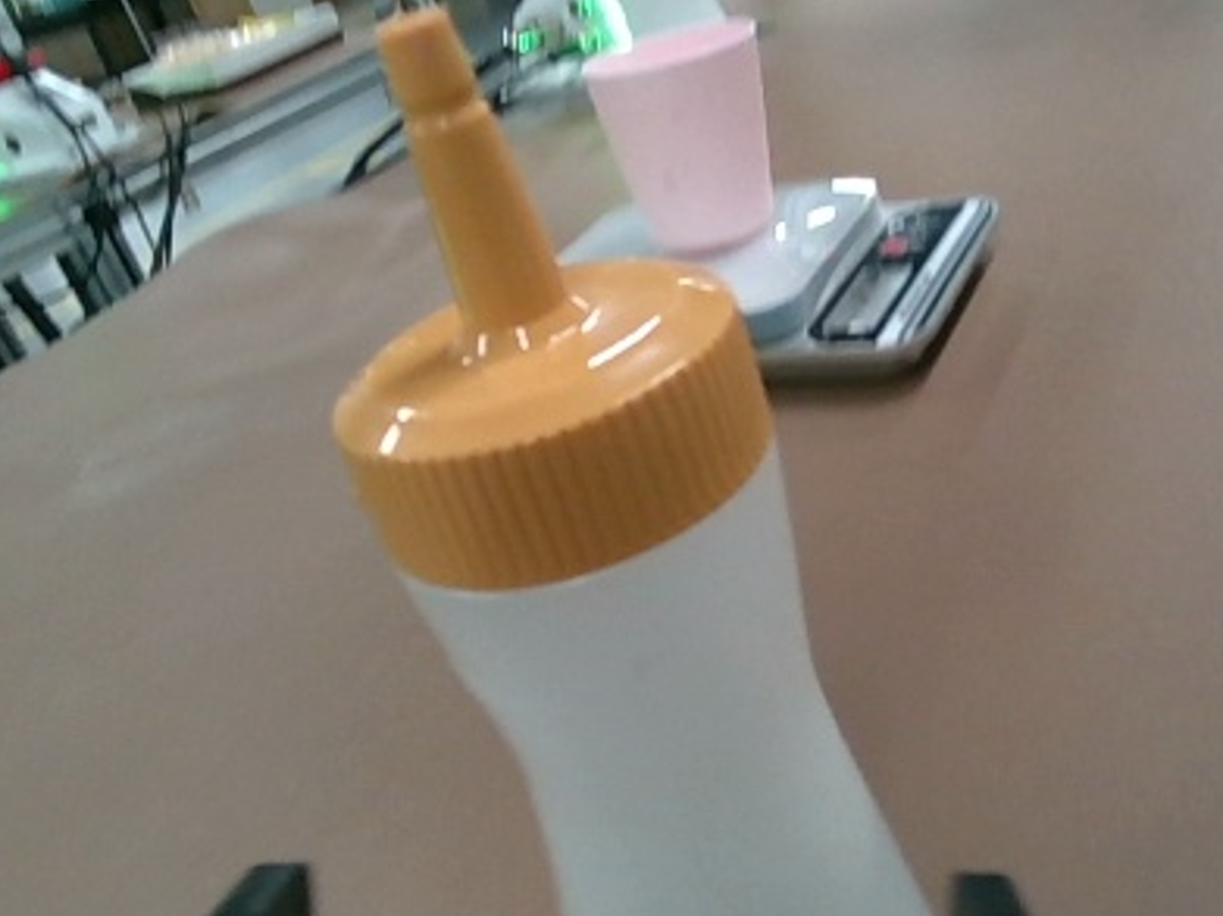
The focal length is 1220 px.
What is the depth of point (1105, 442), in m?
0.391
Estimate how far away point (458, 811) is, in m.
0.320
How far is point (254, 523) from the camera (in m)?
0.498
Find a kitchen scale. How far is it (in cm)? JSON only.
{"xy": [855, 276], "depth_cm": 50.3}
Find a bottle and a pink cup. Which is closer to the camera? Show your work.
Bottle: at (558, 445), depth: about 12.7 cm
Pink cup: at (683, 110), depth: about 48.7 cm
Depths: 12.7 < 48.7
Closer to the camera: bottle
